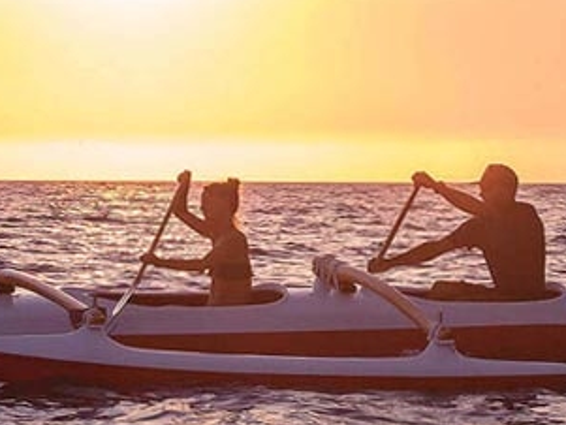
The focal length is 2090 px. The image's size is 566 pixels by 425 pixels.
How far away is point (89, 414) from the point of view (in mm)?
14083

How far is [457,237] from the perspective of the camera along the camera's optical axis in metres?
16.7

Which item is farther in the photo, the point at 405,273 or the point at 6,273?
the point at 405,273

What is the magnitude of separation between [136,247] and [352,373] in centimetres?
3614

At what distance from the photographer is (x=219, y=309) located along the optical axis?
1604cm

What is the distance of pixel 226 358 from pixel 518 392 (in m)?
2.22

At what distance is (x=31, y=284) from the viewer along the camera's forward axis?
15.6m

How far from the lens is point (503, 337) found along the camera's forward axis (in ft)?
54.1

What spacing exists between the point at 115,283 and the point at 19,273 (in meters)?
15.0

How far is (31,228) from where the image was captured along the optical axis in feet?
215

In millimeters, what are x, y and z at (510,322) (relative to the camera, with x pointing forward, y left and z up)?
(16531, -1801, -871)

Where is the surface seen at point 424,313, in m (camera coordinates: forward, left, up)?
(16.11, -1.09, -0.78)

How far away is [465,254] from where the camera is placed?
48182 mm

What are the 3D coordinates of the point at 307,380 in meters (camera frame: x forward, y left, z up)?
(15.27, -0.18, -1.23)

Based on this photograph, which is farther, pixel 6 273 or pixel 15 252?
pixel 15 252

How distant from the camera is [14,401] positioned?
14780mm

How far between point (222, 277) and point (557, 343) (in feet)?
9.22

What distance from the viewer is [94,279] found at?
105 ft

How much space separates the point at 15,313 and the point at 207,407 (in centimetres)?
229

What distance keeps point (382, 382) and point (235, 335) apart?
4.49 ft
